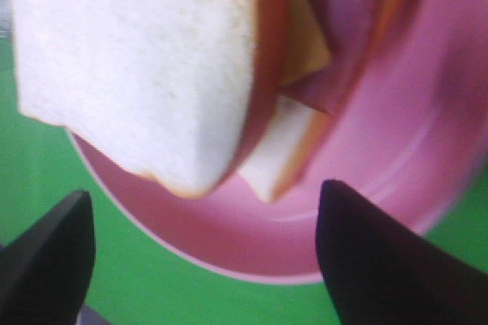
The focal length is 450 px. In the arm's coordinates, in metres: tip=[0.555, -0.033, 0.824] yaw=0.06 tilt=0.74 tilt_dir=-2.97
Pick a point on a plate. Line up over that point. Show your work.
Plate: at (408, 142)
Where the gripper would land: (310, 136)
Offset right in the picture ~ 0.029 m
Offset up in the picture ~ 0.004 m
Picture right, in the arm's axes = (cos(yaw), sin(yaw)) = (cos(0.06), sin(0.06)) = (0.998, 0.060)
Picture up, in the arm's axes = (-sin(yaw), cos(yaw)) = (-0.060, 0.998)
Move = offset right * picture right + offset up * picture up = 0.029 * (0.998, 0.060) + 0.004 * (-0.060, 0.998) = (0.029, 0.006) m
Goal = tip + move = (0.555, -0.033) + (0.029, 0.006) = (0.584, -0.027) m
Distance to move = sqrt(0.029**2 + 0.006**2) = 0.030 m
Already lined up (within 0.02 m)? 0.030 >= 0.02, so no
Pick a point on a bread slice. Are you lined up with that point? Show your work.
Bread slice: at (152, 12)
Where the gripper would land: (310, 136)
Offset right in the picture ~ -0.046 m
Offset up in the picture ~ 0.043 m
Picture right, in the arm's axes = (cos(yaw), sin(yaw)) = (cos(0.06), sin(0.06)) = (0.998, 0.060)
Picture up, in the arm's axes = (-sin(yaw), cos(yaw)) = (-0.060, 0.998)
Move = offset right * picture right + offset up * picture up = -0.046 * (0.998, 0.060) + 0.043 * (-0.060, 0.998) = (-0.048, 0.040) m
Goal = tip + move = (0.555, -0.033) + (-0.048, 0.040) = (0.507, 0.007) m
Distance to move = sqrt((-0.048)**2 + 0.040**2) = 0.062 m
Lined up (within 0.02 m)? 0.062 >= 0.02, so no
